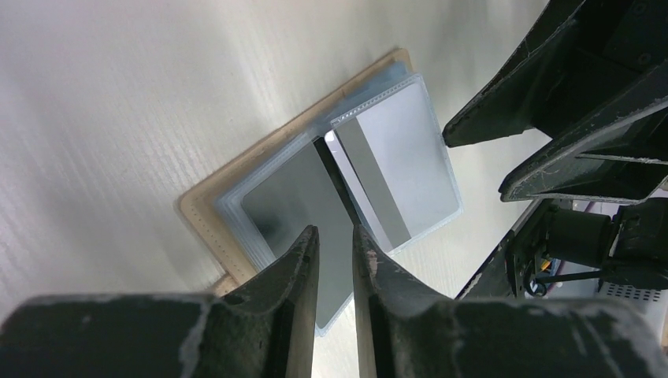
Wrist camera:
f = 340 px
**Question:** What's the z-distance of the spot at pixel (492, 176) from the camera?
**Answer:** 323mm.

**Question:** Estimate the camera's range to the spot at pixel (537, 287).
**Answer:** 421mm.

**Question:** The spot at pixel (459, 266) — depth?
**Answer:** 301mm.

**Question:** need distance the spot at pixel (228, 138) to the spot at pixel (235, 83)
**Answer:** 24mm.

